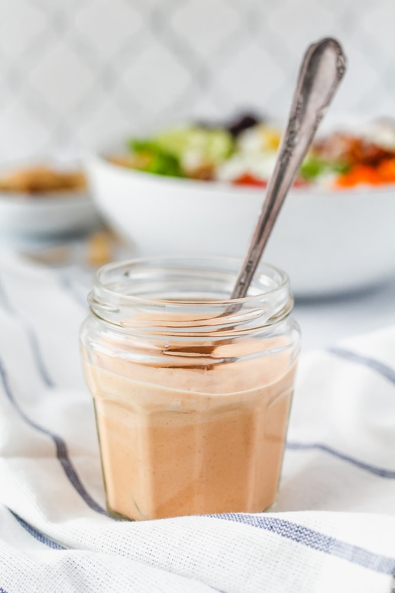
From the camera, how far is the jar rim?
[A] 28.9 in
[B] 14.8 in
B
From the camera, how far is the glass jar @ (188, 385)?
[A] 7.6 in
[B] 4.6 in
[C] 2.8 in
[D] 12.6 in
D
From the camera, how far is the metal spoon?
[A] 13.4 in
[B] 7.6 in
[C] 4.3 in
A
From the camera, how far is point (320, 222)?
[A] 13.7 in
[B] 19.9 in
B
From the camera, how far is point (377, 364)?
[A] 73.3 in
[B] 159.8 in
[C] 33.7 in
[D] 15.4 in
D
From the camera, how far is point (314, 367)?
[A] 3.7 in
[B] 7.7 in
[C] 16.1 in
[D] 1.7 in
C
